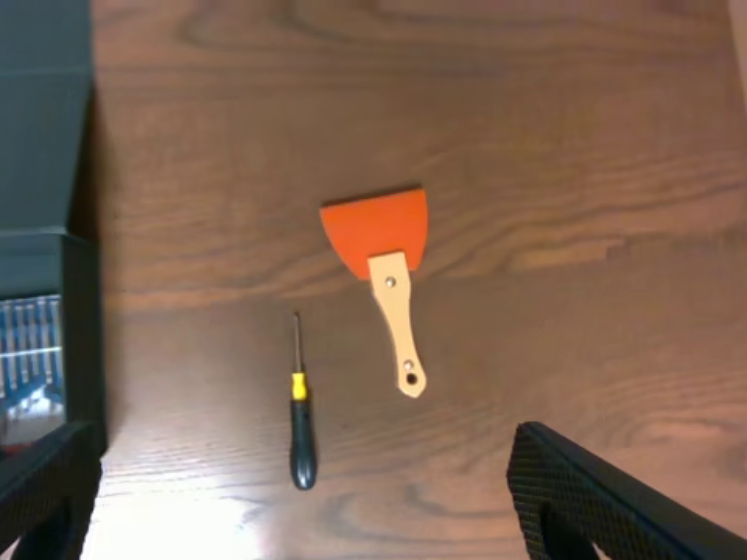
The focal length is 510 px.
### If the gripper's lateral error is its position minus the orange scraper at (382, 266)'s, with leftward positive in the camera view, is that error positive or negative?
positive

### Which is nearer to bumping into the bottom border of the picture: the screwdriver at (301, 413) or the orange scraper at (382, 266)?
the screwdriver

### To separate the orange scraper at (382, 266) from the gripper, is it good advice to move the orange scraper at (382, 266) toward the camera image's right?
yes

